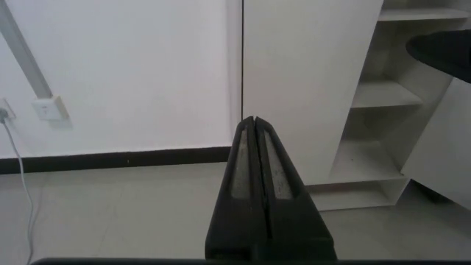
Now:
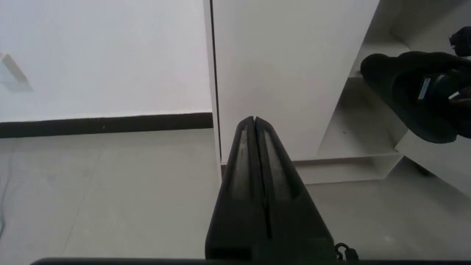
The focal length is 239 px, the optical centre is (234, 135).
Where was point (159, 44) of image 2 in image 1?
[186, 86]
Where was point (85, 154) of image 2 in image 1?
[110, 186]
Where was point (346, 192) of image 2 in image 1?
[360, 217]
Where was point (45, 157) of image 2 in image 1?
[73, 189]
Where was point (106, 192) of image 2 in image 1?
[130, 221]
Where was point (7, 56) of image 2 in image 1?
[58, 97]
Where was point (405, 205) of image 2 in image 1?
[419, 229]
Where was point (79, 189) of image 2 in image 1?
[105, 218]
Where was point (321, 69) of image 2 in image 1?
[329, 99]
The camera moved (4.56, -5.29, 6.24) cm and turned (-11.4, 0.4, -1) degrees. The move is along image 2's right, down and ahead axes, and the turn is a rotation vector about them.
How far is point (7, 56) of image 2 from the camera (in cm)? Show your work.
In image 1: (58, 97)
Lens distortion: small
Without the rotation = (58, 97) rotated by (11.4, -0.4, 1) degrees = (47, 42)
Parallax in x = 47 - 7 = 40 px
Pixels from centre = 47 - 234 = -187 px
Depth = (focal length × move right - pixels from centre × move ahead) / parallax = (239 × 4.56 - (-187) × 6.24) / 40 = (1089.84 - (-1166.88)) / 40 = 2256.72 / 40 = 56.4 cm
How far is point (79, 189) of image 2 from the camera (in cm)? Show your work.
In image 1: (105, 218)
Lens distortion: small
Without the rotation = (105, 218) rotated by (11.4, -0.4, 1) degrees = (108, 166)
Parallax in x = 108 - 79 = 29 px
Pixels from centre = 108 - 234 = -126 px
Depth = (focal length × move right - pixels from centre × move ahead) / parallax = (239 × 4.56 - (-126) × 6.24) / 29 = (1089.84 - (-786.24)) / 29 = 1876.08 / 29 = 64.7 cm
